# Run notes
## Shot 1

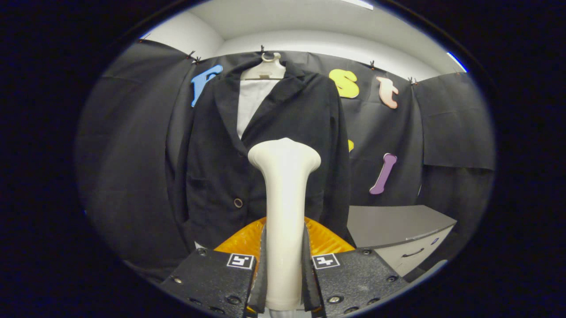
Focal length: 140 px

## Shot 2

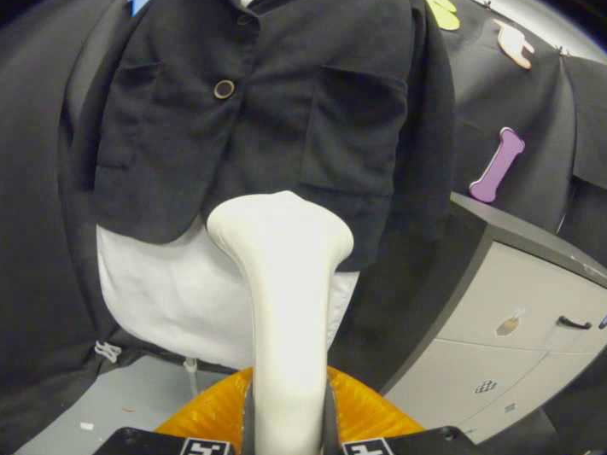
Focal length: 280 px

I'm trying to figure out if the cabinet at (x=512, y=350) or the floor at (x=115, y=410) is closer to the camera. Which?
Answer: cabinet
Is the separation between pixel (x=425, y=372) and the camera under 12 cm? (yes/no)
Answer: No
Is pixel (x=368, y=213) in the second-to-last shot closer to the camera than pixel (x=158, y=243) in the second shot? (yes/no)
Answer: No
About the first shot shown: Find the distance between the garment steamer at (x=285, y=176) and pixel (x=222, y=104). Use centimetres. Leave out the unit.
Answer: 28.3
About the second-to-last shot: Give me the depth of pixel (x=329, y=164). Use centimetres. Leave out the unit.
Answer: 31.7
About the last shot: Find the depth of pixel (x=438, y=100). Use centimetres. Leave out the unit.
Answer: 27.5
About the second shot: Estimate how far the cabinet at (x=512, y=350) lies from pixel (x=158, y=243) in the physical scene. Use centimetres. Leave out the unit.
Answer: 45.3
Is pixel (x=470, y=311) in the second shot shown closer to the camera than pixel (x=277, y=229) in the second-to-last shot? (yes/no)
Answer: No
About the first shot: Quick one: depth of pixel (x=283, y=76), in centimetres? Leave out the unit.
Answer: 32.1
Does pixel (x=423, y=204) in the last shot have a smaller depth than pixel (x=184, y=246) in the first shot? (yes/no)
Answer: Yes
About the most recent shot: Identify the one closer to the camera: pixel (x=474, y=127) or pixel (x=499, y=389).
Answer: pixel (x=499, y=389)
